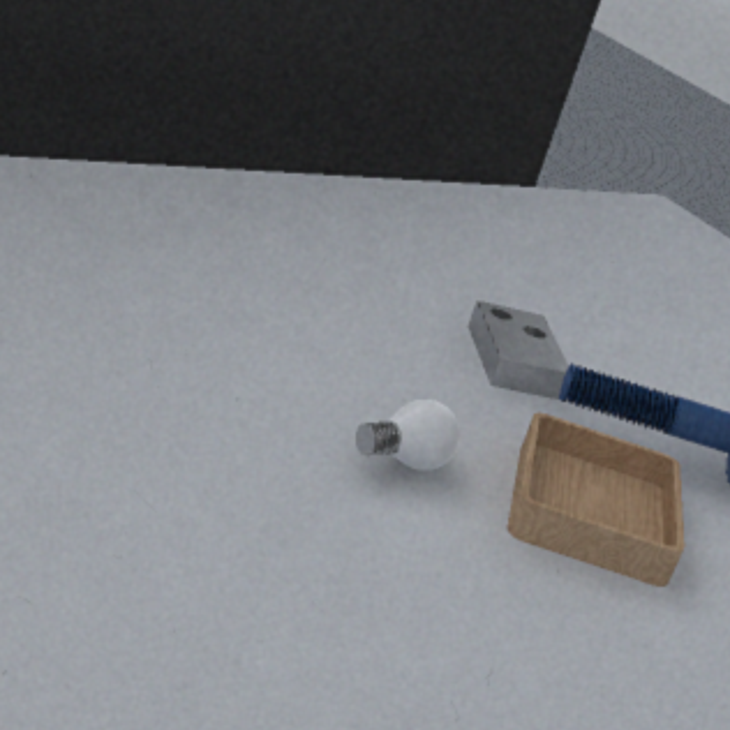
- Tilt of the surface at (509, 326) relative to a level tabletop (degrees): 5
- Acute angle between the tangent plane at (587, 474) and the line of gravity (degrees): 89
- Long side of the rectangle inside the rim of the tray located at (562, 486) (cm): 8.2
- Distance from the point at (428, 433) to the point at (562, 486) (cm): 7.5
